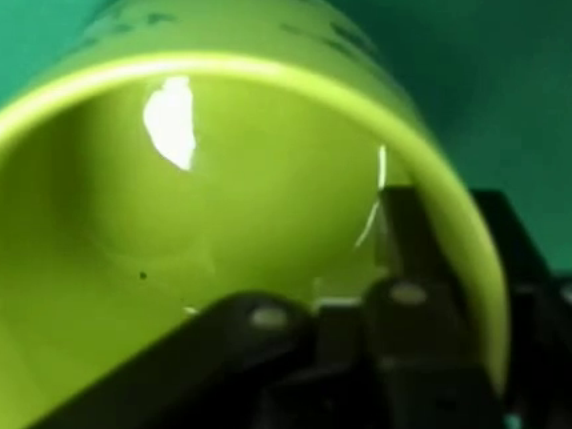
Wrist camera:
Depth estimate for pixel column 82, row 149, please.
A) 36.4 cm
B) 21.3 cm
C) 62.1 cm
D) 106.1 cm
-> B)
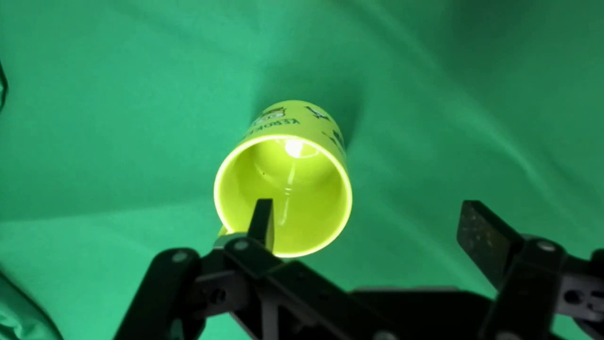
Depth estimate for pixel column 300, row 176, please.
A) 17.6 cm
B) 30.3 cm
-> B)
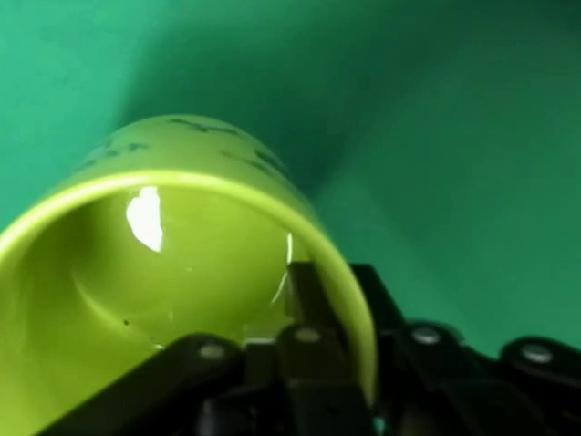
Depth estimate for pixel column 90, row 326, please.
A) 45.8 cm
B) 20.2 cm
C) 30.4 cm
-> B)
